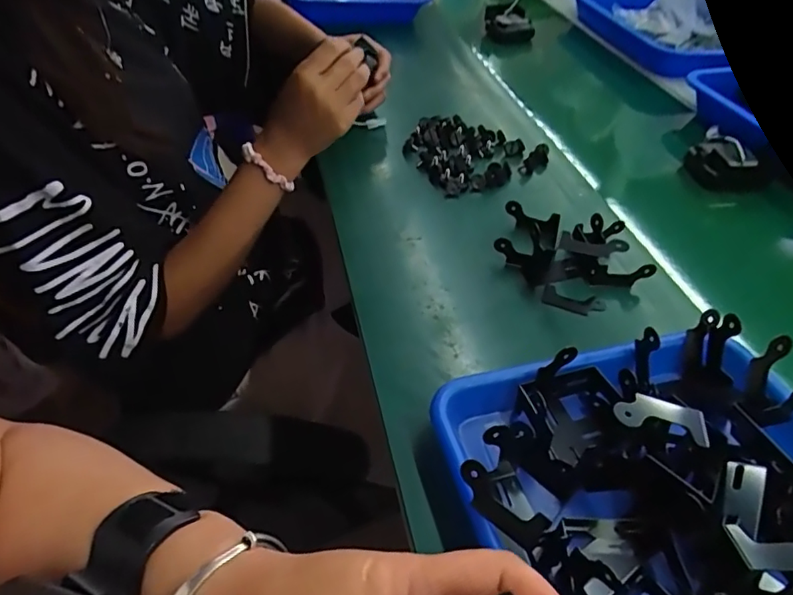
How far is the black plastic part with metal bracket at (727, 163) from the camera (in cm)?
61.3
